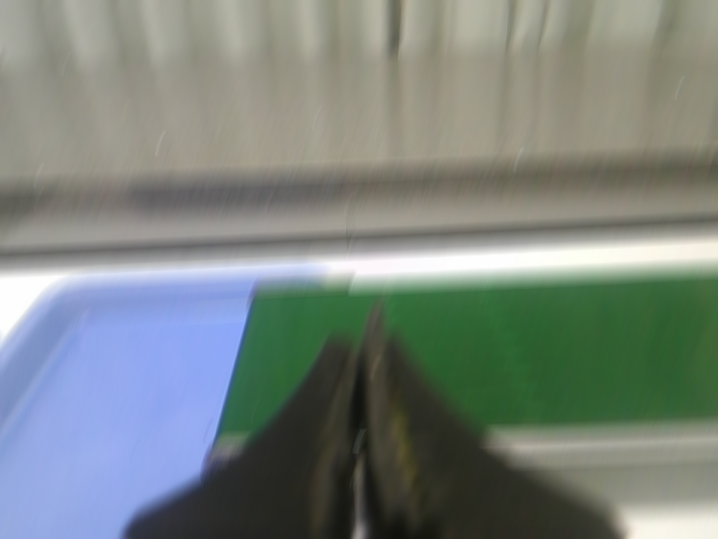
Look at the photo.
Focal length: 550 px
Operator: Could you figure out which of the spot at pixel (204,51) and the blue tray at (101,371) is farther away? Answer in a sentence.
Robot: It would be the spot at pixel (204,51).
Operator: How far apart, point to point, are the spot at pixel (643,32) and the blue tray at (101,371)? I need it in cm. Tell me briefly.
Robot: Somewhere around 112.3 centimetres.
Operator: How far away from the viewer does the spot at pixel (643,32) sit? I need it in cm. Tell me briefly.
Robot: Looks like 108.8 centimetres.
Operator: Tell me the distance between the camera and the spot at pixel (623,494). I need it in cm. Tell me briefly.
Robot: Depth: 33.9 centimetres.
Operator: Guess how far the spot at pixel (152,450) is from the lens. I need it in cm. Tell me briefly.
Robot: Maybe 38.4 centimetres.
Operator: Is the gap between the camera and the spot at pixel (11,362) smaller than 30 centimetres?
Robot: No.
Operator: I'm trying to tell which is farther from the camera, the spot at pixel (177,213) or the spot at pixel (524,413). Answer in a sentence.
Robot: I think the spot at pixel (177,213).
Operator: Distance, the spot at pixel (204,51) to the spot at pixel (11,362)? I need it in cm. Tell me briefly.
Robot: 78.7 centimetres or so.
